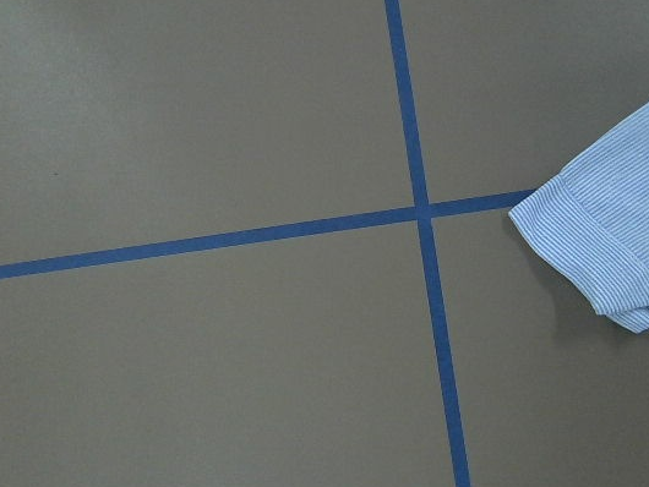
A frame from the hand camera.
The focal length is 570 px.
the point at 305,175 camera distance = 408 mm.
camera depth of the point at 524,211 = 382 mm.
estimated depth of the point at 104,406 = 408 mm.
the point at 522,453 → the point at 524,211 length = 161 mm.
the point at 522,453 z distance from camera = 376 mm.
